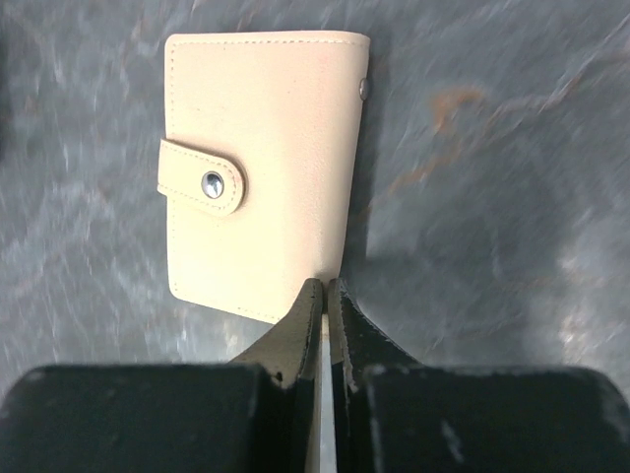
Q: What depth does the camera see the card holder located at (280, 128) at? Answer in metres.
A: It's 0.146 m away.
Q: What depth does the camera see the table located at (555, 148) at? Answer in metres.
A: It's 0.126 m away.
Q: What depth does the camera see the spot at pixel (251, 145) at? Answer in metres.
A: It's 0.152 m away.
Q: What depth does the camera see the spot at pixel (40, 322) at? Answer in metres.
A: It's 0.248 m away.
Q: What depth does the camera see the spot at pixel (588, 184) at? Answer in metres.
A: It's 0.123 m away.
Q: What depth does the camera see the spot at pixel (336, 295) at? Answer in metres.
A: It's 0.123 m away.
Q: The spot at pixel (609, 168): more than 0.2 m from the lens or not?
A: No.
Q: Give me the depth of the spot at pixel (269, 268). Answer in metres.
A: The spot at pixel (269, 268) sits about 0.159 m away.
